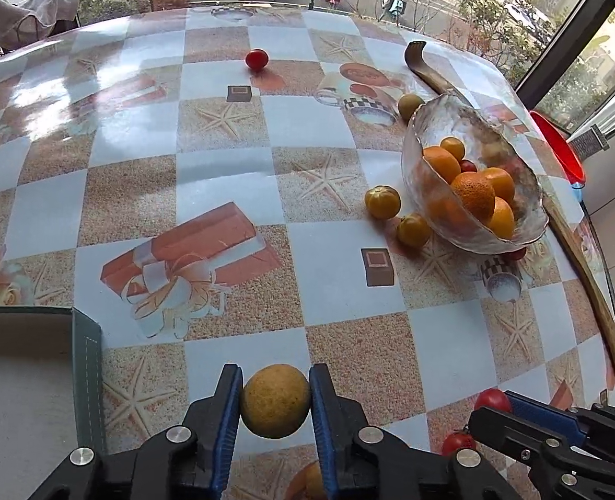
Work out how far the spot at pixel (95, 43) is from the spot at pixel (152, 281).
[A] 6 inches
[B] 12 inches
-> [B]
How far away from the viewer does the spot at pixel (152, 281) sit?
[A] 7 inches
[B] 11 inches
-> [A]
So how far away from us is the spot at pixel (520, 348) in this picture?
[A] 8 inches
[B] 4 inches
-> [A]
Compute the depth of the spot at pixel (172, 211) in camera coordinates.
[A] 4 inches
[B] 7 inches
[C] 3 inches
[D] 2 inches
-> [B]
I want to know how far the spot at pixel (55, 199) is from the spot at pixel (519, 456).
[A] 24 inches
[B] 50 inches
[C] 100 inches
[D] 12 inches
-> [D]
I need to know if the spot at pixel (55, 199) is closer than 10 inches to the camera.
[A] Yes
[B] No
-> [A]
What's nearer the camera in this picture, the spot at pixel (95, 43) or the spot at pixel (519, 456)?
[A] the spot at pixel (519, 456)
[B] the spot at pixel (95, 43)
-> [A]
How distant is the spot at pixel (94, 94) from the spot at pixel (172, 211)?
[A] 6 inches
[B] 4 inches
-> [A]
